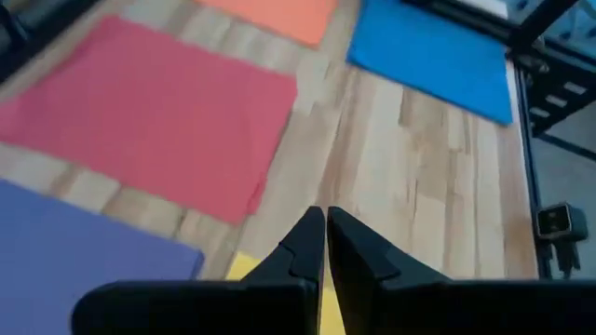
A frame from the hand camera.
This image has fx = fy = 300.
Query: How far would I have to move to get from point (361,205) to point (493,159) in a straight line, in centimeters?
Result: About 26.3 centimetres.
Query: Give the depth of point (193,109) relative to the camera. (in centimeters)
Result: Close to 41.1 centimetres.
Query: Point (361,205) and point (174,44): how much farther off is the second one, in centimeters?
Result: Point (174,44) is 6.1 centimetres farther back.
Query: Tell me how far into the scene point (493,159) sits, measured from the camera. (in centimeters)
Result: Point (493,159) sits about 49.4 centimetres away.
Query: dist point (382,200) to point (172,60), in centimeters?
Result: 36.3 centimetres
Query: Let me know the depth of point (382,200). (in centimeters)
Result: 41.0 centimetres or so.
